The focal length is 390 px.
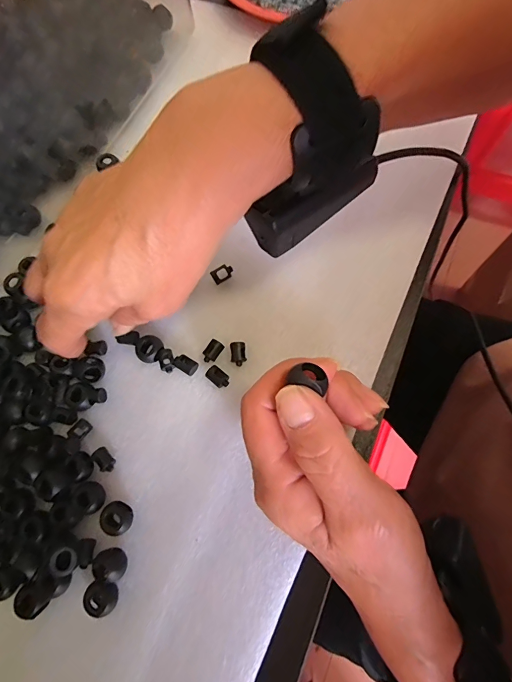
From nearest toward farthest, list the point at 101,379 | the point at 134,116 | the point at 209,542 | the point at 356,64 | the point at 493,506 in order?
the point at 356,64, the point at 209,542, the point at 101,379, the point at 493,506, the point at 134,116

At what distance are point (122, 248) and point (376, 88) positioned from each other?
113 mm

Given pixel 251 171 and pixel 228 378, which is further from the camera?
pixel 228 378

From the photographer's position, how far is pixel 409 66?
0.137m

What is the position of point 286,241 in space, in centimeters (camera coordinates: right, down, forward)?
(1.6, -5.3, 20.8)

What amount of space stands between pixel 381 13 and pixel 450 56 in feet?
0.093

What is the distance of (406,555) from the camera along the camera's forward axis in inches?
6.13

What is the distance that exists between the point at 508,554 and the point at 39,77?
0.473m

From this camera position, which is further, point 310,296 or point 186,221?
point 310,296

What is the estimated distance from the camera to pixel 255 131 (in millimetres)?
143

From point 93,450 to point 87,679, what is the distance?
112 mm

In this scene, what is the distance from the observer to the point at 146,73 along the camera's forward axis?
308 millimetres

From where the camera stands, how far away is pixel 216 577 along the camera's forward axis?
21.3 centimetres

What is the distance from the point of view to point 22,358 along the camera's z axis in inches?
10.30

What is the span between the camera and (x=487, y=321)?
1.603ft

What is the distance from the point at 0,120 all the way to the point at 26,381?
197mm

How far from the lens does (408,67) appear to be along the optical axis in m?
0.137

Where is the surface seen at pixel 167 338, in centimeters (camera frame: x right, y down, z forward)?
(-5.8, -0.2, 25.0)

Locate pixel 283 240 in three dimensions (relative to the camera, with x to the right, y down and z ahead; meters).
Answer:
(0.014, -0.053, 0.207)

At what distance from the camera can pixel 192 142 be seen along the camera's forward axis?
0.148 meters

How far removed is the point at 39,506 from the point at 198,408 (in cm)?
10.5

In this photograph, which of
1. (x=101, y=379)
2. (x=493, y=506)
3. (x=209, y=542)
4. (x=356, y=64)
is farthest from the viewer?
(x=493, y=506)
